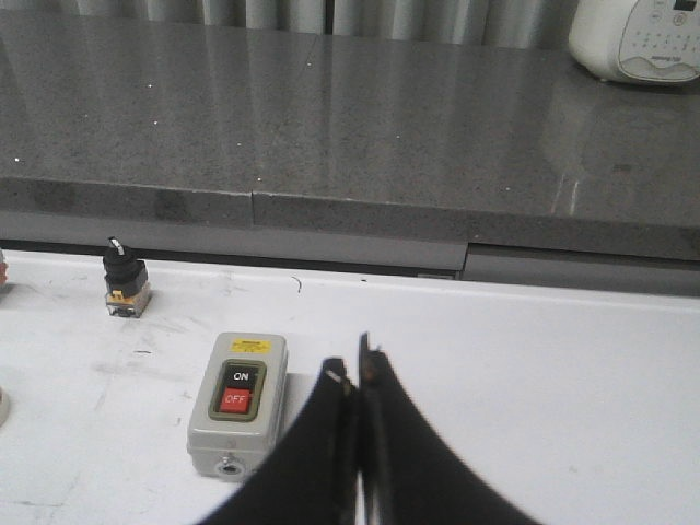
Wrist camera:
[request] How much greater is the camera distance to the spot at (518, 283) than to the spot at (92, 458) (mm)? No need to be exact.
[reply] My estimate is 199 millimeters.
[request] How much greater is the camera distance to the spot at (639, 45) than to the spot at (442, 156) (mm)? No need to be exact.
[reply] My estimate is 178 millimeters.
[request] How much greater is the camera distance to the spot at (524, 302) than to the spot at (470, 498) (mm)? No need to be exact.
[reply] My estimate is 495 millimeters.
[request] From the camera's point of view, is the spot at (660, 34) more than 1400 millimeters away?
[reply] Nope
